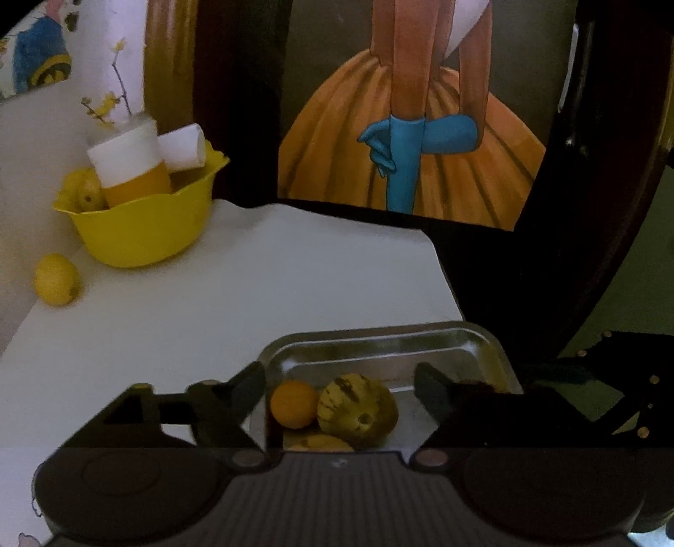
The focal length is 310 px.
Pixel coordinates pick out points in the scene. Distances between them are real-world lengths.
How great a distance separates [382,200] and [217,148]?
1.206 feet

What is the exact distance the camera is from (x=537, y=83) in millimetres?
464

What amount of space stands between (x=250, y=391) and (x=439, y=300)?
26.4 cm

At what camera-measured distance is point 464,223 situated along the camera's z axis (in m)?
0.709

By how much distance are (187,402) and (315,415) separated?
0.403ft

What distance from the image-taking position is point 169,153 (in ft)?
0.959

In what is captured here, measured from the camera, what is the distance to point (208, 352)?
0.790ft

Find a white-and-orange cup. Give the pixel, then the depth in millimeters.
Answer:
(129, 166), 244 millimeters

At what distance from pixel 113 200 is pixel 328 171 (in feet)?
1.503

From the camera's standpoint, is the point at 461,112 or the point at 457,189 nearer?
the point at 461,112

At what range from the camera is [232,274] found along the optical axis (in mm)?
317

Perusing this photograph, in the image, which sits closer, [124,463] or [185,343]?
[124,463]

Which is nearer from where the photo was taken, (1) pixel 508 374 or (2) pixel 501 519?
(2) pixel 501 519

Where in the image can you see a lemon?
(56, 279)

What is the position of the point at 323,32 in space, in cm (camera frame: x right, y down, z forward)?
(-3.1, -48.1, 43.0)

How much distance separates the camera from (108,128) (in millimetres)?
221

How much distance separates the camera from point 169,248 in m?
0.299

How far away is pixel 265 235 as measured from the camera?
38.1cm

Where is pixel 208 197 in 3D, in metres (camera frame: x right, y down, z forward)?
(-0.147, -0.106, 0.319)
